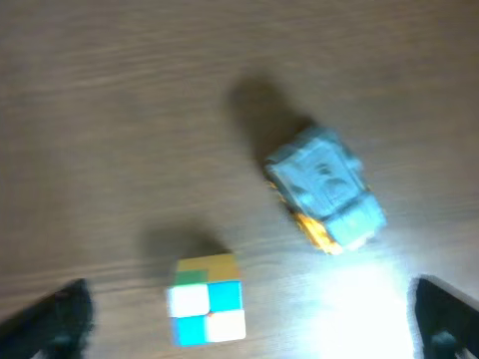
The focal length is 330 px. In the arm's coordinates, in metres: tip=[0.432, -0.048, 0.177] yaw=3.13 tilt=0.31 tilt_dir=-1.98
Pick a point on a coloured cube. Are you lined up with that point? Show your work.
Coloured cube: pixel (205, 292)
Where the gripper would land: (217, 187)
Gap right in the image ≈ -0.012 m
Gap up in the image ≈ -0.070 m
Image right, in the arm's axes = (cos(yaw), sin(yaw)) = (cos(3.13), sin(3.13)) = (-1.000, 0.012)
Image up, in the arm's axes = (-sin(yaw), cos(yaw)) = (-0.012, -1.000)
Move = gap right × image right + gap up × image up = -0.012 × (-1.000, 0.012) + (-0.070) × (-0.012, -1.000) = (0.013, 0.070) m
Target = tip + move = (0.432, -0.048) + (0.013, 0.070) = (0.445, 0.022) m
Length of the move = √(0.013² + 0.070²) = 0.071 m
Lined up (within 0.02 m)? 0.071 ≥ 0.02, so no
